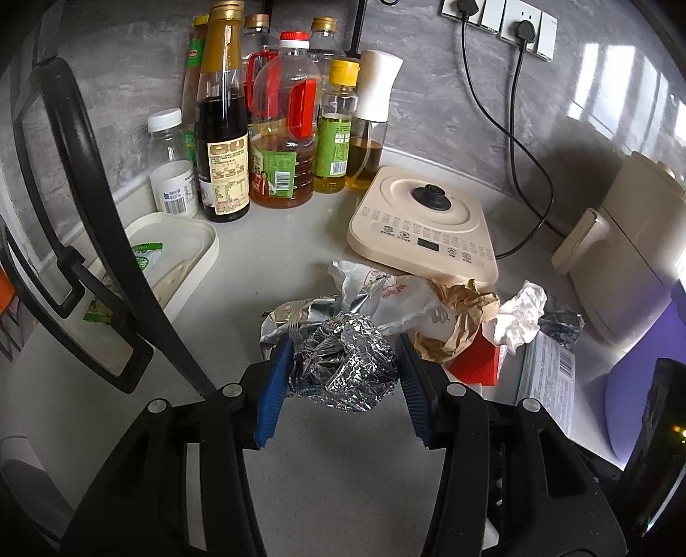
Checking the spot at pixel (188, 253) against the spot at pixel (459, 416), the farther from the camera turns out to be the spot at pixel (188, 253).
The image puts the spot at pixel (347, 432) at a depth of 15.4 centimeters.
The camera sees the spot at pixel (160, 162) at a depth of 22.1 centimeters.
